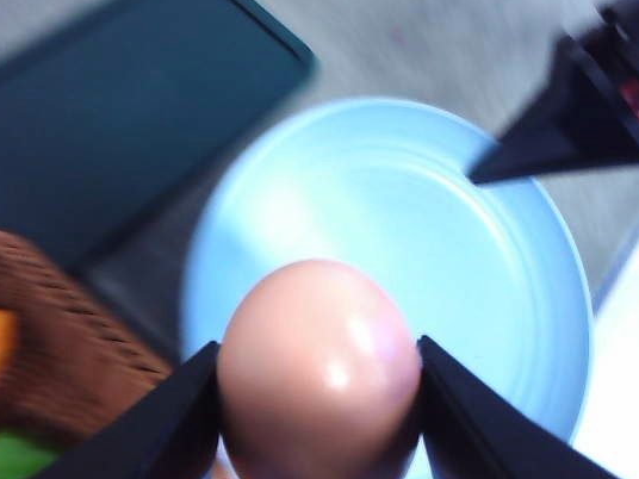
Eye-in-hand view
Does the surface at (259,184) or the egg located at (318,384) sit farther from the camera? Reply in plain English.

The surface at (259,184) is the more distant one.

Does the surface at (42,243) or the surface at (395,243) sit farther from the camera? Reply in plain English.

The surface at (42,243) is the more distant one.

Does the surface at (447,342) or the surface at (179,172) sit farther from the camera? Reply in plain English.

The surface at (179,172) is the more distant one.

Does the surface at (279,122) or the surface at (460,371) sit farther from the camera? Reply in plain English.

The surface at (279,122) is the more distant one.

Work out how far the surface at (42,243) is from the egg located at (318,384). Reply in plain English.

312 mm

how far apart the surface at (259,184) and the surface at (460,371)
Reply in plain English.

Just about 165 mm.

